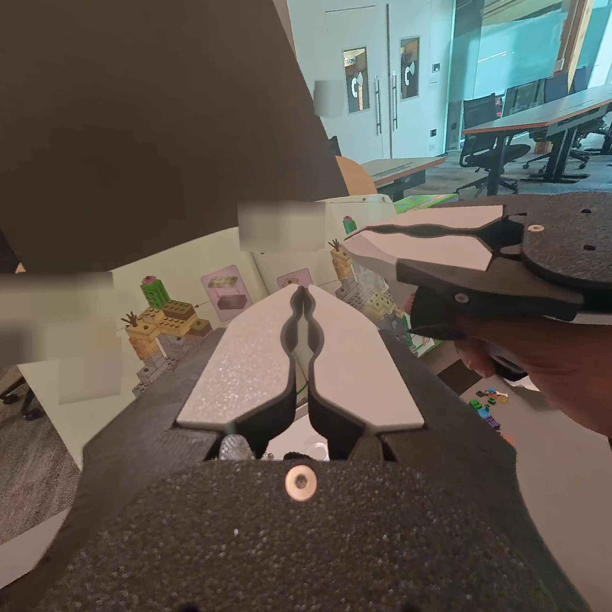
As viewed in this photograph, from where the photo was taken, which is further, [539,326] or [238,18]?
[238,18]

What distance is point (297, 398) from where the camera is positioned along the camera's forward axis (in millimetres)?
252

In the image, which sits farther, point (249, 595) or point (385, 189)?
point (385, 189)

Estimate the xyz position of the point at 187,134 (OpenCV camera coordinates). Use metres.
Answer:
(-0.103, -0.149, 0.224)

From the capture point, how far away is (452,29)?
451.7cm

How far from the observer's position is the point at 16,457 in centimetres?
139.0

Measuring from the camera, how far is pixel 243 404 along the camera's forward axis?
0.07 m

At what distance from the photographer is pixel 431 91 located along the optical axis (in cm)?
484.2

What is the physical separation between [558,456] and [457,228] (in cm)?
37.0

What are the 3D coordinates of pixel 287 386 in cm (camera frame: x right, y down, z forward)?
(-0.5, 2.3, 7.3)

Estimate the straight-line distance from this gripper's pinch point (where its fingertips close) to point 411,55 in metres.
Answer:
6.31

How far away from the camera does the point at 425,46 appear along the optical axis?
444.2 centimetres

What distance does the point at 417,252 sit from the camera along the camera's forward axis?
13.8cm

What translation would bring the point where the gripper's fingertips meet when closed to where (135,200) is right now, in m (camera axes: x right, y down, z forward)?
(-0.140, -0.078, 0.068)

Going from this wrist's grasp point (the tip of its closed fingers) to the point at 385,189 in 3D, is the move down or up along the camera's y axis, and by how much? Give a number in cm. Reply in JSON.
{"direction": "up", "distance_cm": 82.2}

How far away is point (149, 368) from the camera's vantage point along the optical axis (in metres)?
0.21

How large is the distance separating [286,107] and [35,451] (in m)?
2.09

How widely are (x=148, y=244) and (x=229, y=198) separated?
8.0 cm

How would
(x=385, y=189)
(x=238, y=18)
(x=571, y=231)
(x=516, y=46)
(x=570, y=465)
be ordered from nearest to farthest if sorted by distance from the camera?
(x=571, y=231) < (x=238, y=18) < (x=570, y=465) < (x=385, y=189) < (x=516, y=46)

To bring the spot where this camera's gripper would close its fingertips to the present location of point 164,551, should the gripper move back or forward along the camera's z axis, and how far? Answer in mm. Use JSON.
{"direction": "back", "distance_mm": 103}

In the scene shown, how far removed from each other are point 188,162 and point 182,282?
4.16 inches

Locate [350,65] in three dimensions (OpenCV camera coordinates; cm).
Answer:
(71.1, -381.1, 407.4)

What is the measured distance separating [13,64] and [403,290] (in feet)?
1.07

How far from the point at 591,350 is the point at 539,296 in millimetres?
43

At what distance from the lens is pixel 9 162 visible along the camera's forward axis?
0.19 meters

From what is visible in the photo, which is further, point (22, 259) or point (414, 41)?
point (414, 41)

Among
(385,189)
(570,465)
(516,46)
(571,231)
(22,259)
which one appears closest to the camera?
(571,231)
